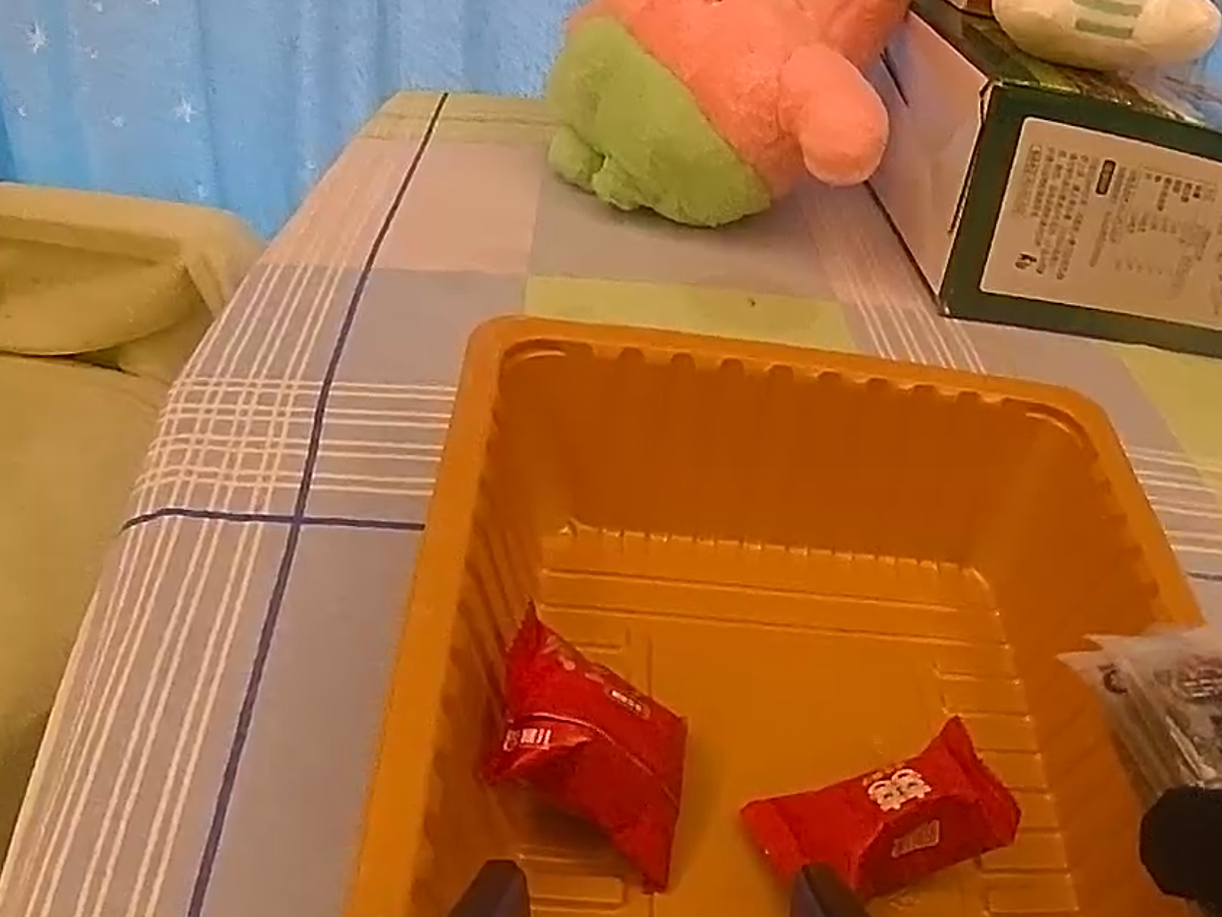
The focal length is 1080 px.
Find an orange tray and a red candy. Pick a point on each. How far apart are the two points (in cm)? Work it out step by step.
Orange tray: at (818, 552), depth ≈ 37.4 cm
Red candy: at (601, 748), depth ≈ 25.8 cm
Difference in the image plane ≈ 8.7 cm
Depth difference = 37.4 - 25.8 = 11.6 cm
Straight-line distance = sqrt(difference in the image plane^2 + depth difference^2) = sqrt(8.7^2 + 11.6^2) = 14.5 cm
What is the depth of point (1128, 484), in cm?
32.4
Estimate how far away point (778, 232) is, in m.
0.545
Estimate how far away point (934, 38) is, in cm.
49.4
